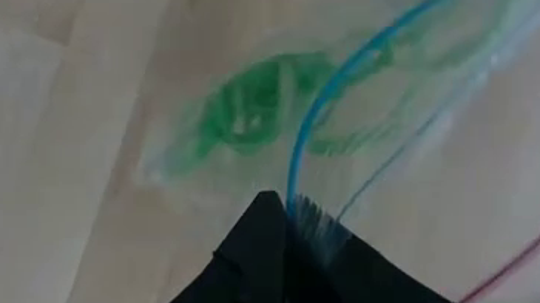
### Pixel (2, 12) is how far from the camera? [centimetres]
Approx. 23.1 cm.

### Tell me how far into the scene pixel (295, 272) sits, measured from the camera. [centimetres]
Approx. 8.6 cm.

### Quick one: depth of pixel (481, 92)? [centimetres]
Approx. 28.4 cm.

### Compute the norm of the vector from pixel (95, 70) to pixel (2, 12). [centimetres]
Approx. 5.5 cm.

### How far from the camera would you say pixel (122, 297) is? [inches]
Approx. 9.6 in.

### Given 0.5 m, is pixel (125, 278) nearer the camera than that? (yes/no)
Yes.

